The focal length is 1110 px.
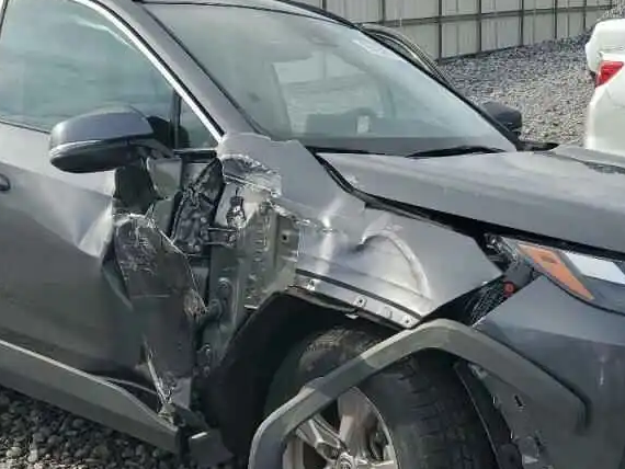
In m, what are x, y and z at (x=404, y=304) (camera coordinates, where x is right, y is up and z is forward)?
(0.22, -0.17, 2.70)

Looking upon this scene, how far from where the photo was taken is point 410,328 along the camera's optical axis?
2674 mm

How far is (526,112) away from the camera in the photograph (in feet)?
48.6

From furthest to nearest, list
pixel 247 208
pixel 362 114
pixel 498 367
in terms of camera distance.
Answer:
pixel 362 114 > pixel 247 208 > pixel 498 367

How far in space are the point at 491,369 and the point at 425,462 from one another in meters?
0.29

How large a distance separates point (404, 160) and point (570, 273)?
29.2 inches

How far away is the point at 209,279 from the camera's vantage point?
10.2 ft

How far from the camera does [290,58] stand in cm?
379

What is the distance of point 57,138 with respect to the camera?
3096mm

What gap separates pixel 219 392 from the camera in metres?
3.13

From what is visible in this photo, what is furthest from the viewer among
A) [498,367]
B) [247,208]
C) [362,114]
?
[362,114]

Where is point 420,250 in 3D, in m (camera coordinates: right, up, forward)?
(0.27, -0.04, 2.72)

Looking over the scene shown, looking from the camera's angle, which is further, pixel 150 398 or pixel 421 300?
pixel 150 398

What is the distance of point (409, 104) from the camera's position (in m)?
3.88

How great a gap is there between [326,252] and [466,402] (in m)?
0.53

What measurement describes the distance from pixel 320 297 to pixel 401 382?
334 millimetres

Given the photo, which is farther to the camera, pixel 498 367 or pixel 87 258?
pixel 87 258

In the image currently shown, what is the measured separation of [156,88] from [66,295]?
0.69 m

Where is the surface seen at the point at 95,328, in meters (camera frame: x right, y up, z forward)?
(-0.66, -0.29, 3.34)

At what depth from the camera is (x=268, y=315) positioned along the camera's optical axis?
9.79ft

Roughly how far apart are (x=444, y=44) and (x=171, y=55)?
2415 cm

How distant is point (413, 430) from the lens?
2647mm

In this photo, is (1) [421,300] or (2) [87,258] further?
(2) [87,258]
